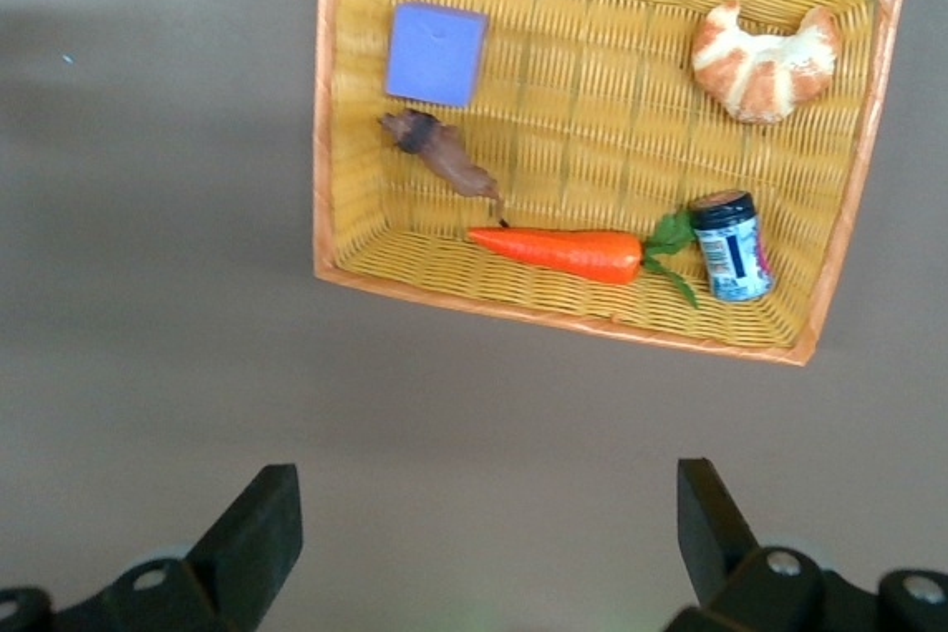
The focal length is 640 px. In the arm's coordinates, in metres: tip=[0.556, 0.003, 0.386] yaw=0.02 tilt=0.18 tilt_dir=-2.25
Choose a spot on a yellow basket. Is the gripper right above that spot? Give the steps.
Yellow basket: at (594, 130)
Going straight down, the gripper lands at: (567, 193)
Offset right in the image ~ 0.021 m
Offset up in the image ~ 0.053 m
Image right, in the arm's axes = (cos(yaw), sin(yaw)) = (cos(0.02), sin(0.02)) = (1.000, 0.020)
Image up, in the arm's axes = (-sin(yaw), cos(yaw)) = (-0.020, 1.000)
Move = offset right * image right + offset up * image up = 0.021 * (1.000, 0.020) + 0.053 * (-0.020, 1.000) = (0.020, 0.053) m
Goal = tip + move = (0.556, 0.003) + (0.020, 0.053) = (0.576, 0.056) m
Length of the move = sqrt(0.020**2 + 0.053**2) = 0.057 m
Lined up (within 0.02 m)? 0.057 >= 0.02, so no
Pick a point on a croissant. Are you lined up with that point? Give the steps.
Croissant: at (759, 75)
Going straight down, the gripper lands at: (567, 193)
Offset right in the image ~ 0.138 m
Offset up in the image ~ 0.094 m
Image right, in the arm's axes = (cos(yaw), sin(yaw)) = (cos(0.02), sin(0.02)) = (1.000, 0.020)
Image up, in the arm's axes = (-sin(yaw), cos(yaw)) = (-0.020, 1.000)
Move = offset right * image right + offset up * image up = 0.138 * (1.000, 0.020) + 0.094 * (-0.020, 1.000) = (0.136, 0.097) m
Goal = tip + move = (0.556, 0.003) + (0.136, 0.097) = (0.692, 0.100) m
Length of the move = sqrt(0.136**2 + 0.097**2) = 0.167 m
Lined up (within 0.02 m)? 0.167 >= 0.02, so no
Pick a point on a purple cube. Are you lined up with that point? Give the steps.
Purple cube: at (436, 42)
Going straight down, the gripper lands at: (567, 193)
Offset right in the image ~ -0.088 m
Offset up in the image ~ 0.120 m
Image right, in the arm's axes = (cos(yaw), sin(yaw)) = (cos(0.02), sin(0.02)) = (1.000, 0.020)
Image up, in the arm's axes = (-sin(yaw), cos(yaw)) = (-0.020, 1.000)
Move = offset right * image right + offset up * image up = -0.088 * (1.000, 0.020) + 0.120 * (-0.020, 1.000) = (-0.090, 0.118) m
Goal = tip + move = (0.556, 0.003) + (-0.090, 0.118) = (0.466, 0.121) m
Length of the move = sqrt((-0.090)**2 + 0.118**2) = 0.148 m
Lined up (within 0.02 m)? 0.148 >= 0.02, so no
